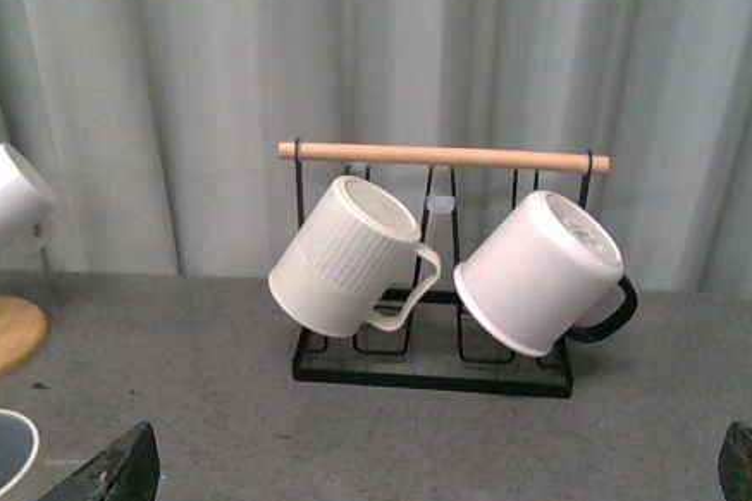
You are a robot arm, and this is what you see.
Is the gripper more to the left than the cup at (x=358, y=236) is?

no

What's the approach-axis offset to the cup at (x=358, y=236) from the fingertips?

348 millimetres

